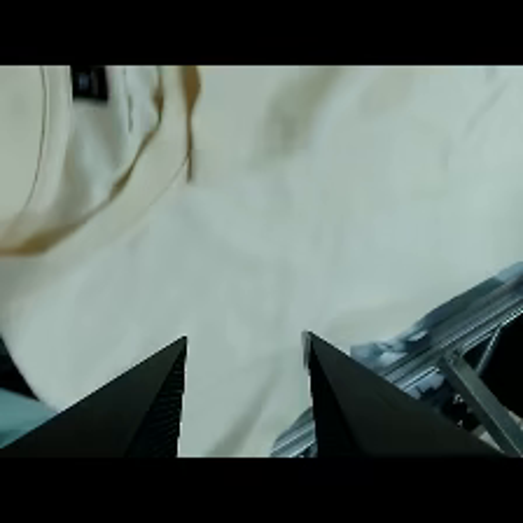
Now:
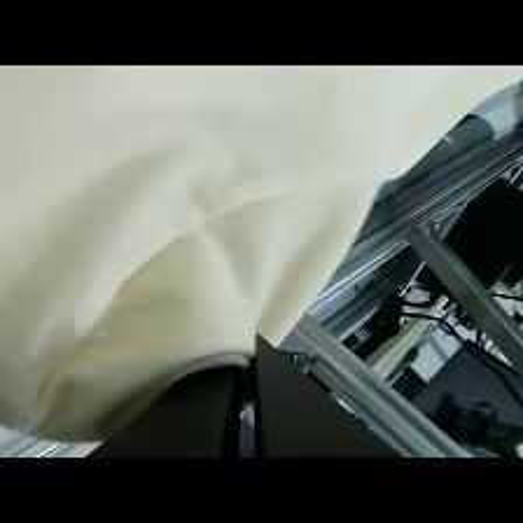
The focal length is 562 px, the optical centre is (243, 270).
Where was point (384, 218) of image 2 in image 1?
[419, 348]
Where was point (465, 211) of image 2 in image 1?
[506, 333]
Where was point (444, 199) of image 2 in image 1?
[476, 329]
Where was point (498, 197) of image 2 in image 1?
out of view
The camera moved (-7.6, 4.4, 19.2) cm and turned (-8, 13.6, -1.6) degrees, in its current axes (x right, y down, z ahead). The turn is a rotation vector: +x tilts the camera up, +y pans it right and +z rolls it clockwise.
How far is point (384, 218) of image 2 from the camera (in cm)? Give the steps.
Match in image 1: (419, 348)
Lens distortion: small
With the camera's turn undone = (419, 348) rotated by (8, -13.6, 1.6) degrees = (278, 270)
Parallax in x = 278 - 384 = -106 px
Pixels from centre = 278 - 243 = 35 px
Depth = (focal length · move right - pixels from centre · move ahead) / parallax = (562 · (-7.6) - 35 · 19.2) / (-106) = (-4271.2 - 672) / (-106) = -4943.2 / (-106) = 46.6 cm
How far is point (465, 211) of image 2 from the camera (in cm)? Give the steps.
Match in image 1: (506, 333)
Lens distortion: small
With the camera's turn undone = (506, 333) rotated by (8, -13.6, 1.6) degrees = (355, 257)
Parallax in x = 355 - 465 = -110 px
Pixels from centre = 355 - 243 = 112 px
Depth = (focal length · move right - pixels from centre · move ahead) / parallax = (562 · (-7.6) - 112 · 19.2) / (-110) = (-4271.2 - 2150.4) / (-110) = -6421.6 / (-110) = 58.4 cm
